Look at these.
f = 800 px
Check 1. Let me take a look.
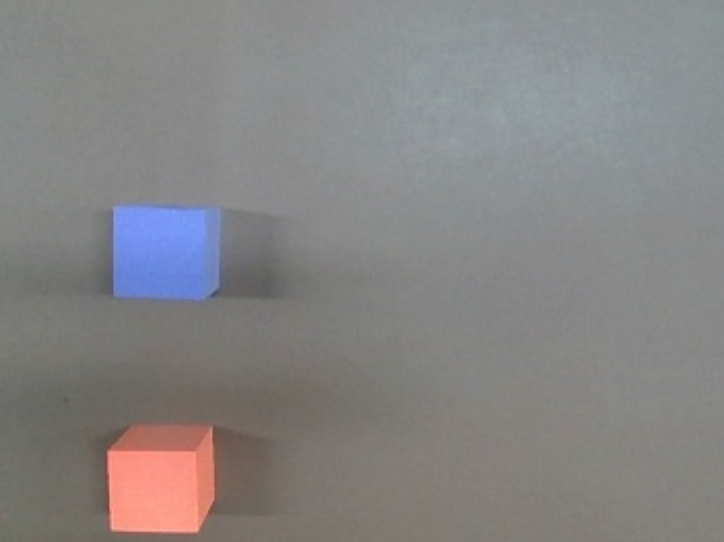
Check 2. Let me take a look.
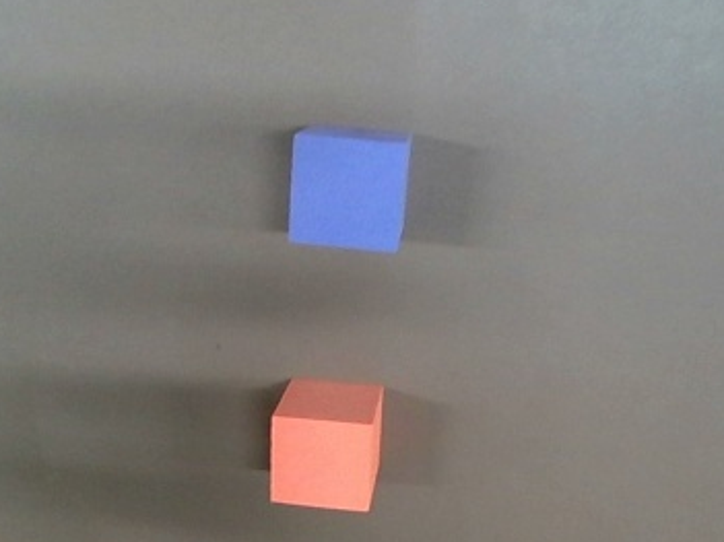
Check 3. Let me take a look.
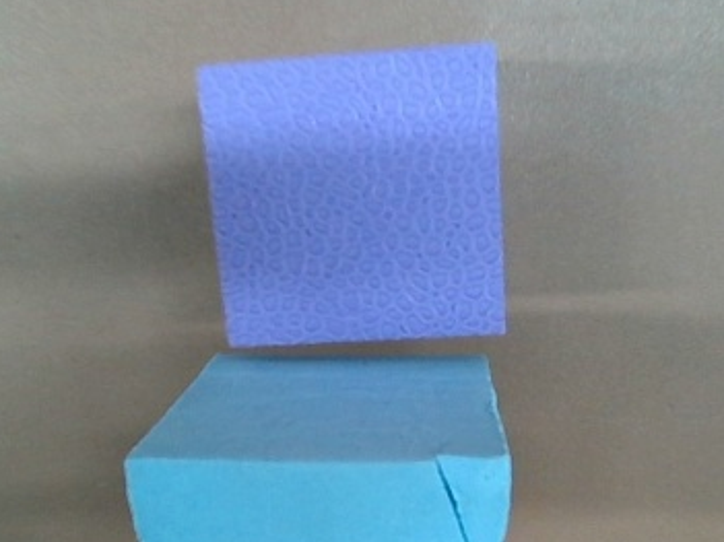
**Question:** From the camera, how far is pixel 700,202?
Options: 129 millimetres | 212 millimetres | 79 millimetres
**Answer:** 212 millimetres

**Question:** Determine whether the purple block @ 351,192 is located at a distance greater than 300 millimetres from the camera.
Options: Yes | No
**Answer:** No

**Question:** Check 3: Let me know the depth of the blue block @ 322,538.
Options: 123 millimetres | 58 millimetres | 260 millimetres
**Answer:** 123 millimetres

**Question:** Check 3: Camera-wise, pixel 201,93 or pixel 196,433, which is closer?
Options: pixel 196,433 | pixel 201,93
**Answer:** pixel 196,433

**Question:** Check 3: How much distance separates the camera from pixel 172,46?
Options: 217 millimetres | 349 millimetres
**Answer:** 217 millimetres

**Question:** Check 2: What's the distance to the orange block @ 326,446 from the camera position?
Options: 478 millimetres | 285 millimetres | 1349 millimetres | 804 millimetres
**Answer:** 478 millimetres

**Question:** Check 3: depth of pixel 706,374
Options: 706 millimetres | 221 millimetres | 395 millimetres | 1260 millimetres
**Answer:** 221 millimetres

